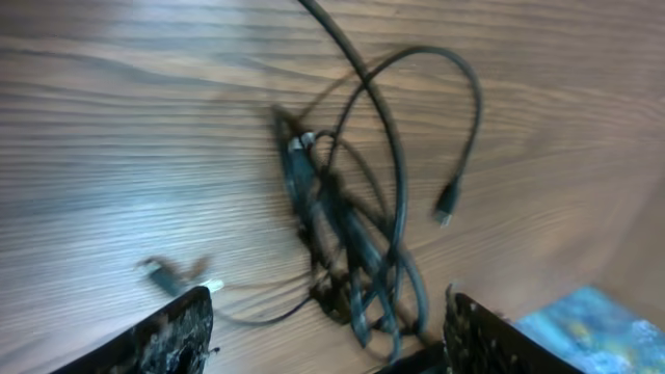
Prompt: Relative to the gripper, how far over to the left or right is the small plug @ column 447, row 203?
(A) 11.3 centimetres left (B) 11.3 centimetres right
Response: B

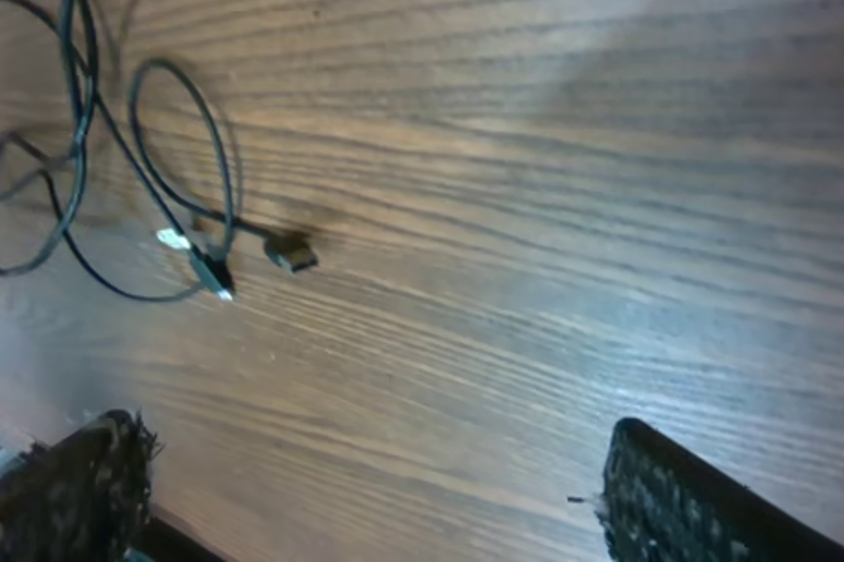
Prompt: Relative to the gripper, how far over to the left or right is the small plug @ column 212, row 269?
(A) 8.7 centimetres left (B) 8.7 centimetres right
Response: A

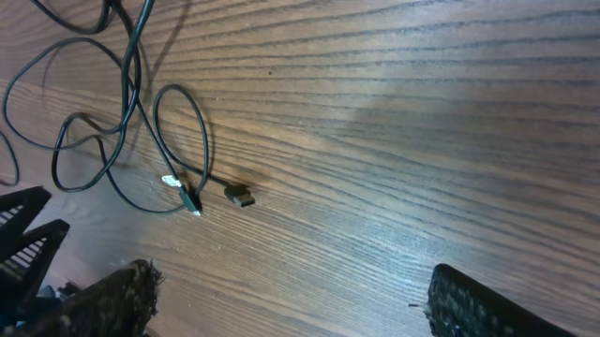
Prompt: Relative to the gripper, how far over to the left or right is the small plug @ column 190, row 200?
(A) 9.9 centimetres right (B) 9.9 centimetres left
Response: B

